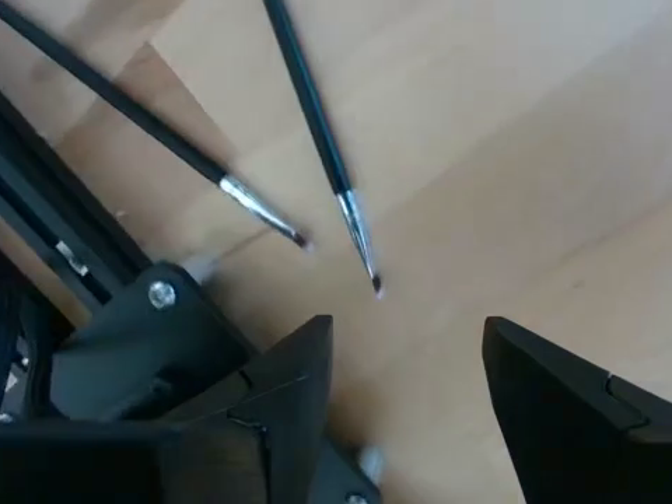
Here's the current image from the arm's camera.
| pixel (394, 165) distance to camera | 5.9 inches |
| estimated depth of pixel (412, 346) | 6.7 inches |
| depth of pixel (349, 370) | 7.1 inches |
